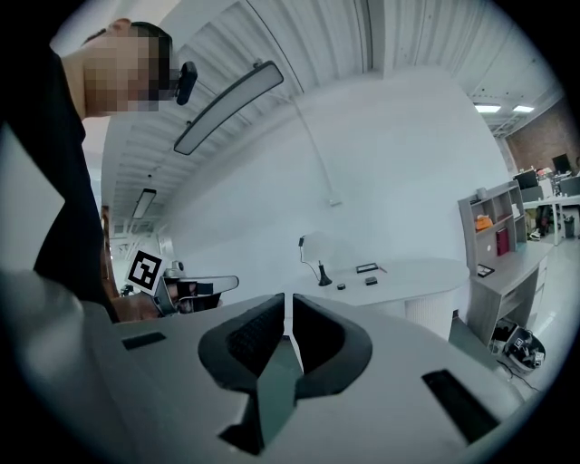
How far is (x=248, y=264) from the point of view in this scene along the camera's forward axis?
1453mm

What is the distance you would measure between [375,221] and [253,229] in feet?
3.74

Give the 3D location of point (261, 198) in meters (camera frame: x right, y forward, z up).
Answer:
(-0.300, 1.350, 0.330)

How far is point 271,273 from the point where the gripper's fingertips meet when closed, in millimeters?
1301

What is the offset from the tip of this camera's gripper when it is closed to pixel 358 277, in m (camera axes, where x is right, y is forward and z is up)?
(0.457, 0.728, -0.257)

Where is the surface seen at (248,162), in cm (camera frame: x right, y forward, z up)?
(-47.3, 140.5, 77.2)

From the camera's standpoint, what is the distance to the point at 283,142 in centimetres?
123.1

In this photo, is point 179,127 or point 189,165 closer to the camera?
point 179,127

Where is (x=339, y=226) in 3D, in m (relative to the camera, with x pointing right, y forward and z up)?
(0.390, 1.066, 0.042)

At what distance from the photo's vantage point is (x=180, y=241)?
2089 millimetres

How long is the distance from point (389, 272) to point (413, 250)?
0.34 metres

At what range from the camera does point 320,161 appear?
43.36 inches

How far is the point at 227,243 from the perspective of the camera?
62.16 inches

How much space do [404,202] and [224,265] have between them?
6.544 feet

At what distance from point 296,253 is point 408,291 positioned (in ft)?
2.90

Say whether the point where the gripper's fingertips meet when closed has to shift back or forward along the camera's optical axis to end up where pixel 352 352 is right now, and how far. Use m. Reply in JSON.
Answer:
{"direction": "back", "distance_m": 0.064}

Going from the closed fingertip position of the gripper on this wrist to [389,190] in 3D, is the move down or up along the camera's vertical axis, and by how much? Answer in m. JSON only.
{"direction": "up", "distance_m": 0.365}

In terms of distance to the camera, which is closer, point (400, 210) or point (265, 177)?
point (400, 210)

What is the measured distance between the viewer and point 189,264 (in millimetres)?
2002

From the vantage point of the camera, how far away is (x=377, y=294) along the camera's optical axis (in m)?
0.57

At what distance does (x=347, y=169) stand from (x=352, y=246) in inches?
25.01

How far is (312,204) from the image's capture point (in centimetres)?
114.8

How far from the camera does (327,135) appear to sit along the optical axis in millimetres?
1060

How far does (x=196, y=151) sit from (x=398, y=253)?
2.56m
